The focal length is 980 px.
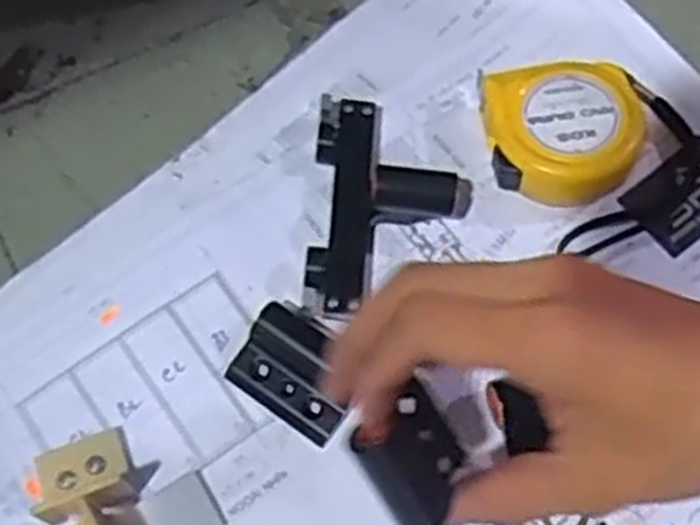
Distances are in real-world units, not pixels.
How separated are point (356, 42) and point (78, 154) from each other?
0.478ft

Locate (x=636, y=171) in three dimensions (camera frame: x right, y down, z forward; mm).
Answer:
(135, -43, 460)

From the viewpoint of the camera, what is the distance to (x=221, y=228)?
44.5cm

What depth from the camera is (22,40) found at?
0.489 m

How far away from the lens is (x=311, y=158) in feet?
1.508

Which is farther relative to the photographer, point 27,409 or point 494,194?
point 494,194

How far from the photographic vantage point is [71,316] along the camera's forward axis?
0.429 meters

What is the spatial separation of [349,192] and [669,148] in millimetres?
153

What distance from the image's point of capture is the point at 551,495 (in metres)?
0.310

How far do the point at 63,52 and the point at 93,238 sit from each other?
0.105m

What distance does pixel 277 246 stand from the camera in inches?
17.38

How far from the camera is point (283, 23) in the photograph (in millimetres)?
495

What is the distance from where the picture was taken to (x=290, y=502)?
0.398m

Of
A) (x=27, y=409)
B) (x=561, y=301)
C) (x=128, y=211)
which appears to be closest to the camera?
(x=561, y=301)

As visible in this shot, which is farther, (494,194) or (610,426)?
(494,194)

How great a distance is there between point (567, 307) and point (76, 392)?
0.224 m

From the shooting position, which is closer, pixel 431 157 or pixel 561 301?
pixel 561 301

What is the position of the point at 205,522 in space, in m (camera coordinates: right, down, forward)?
(-0.058, 0.104, 0.391)

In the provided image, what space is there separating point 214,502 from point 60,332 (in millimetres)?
102

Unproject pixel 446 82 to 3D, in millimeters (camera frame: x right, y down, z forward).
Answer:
(47, -88, 478)

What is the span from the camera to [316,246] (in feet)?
1.449

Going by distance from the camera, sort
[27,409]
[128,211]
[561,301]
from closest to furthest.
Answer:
1. [561,301]
2. [27,409]
3. [128,211]

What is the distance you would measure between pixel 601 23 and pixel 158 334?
0.258 metres
